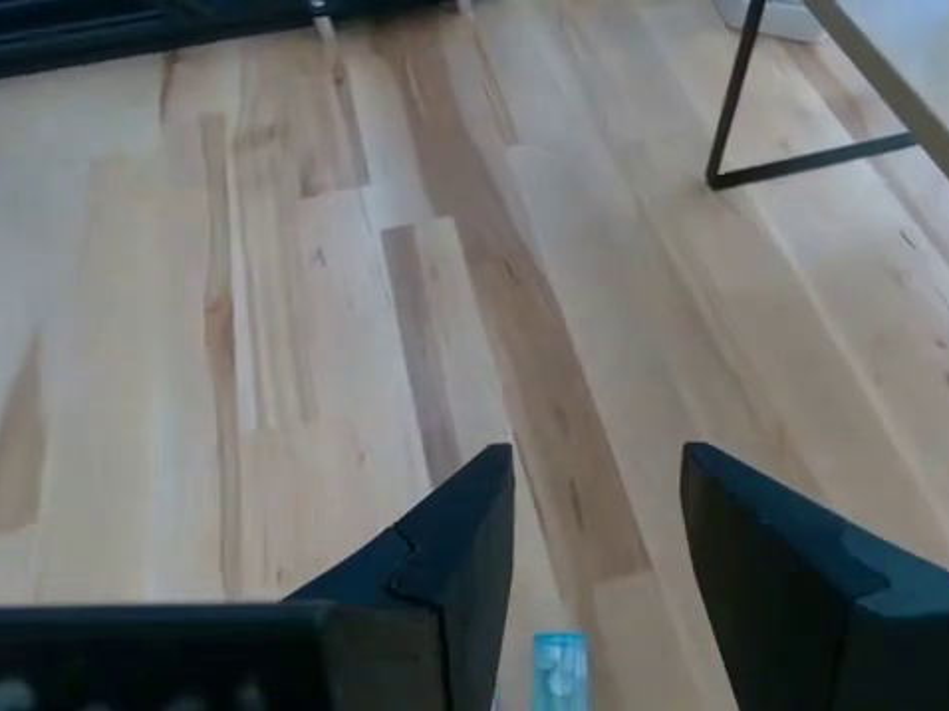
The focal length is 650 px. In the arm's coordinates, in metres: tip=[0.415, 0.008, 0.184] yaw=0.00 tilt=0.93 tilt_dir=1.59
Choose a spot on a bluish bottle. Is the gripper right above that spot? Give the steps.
Bluish bottle: pixel (554, 668)
Going straight down, the gripper lands at: (588, 641)
Gap right in the image ≈ -0.014 m
Gap up in the image ≈ -0.011 m
Image right, in the arm's axes = (cos(yaw), sin(yaw)) = (cos(0.00), sin(0.00)) = (1.000, 0.000)
Image up, in the arm's axes = (-sin(yaw), cos(yaw)) = (0.000, 1.000)
Move = gap right · image right + gap up · image up = -0.014 · (1.000, 0.000) + (-0.011) · (0.000, 1.000) = (-0.014, -0.011) m
New position = tip + move = (0.415, 0.008) + (-0.014, -0.011) = (0.401, -0.003) m
Distance to move = √((-0.014)² + (-0.011)²) = 0.018 m
Lined up (within 0.02 m)? 0.018 < 0.02, so yes
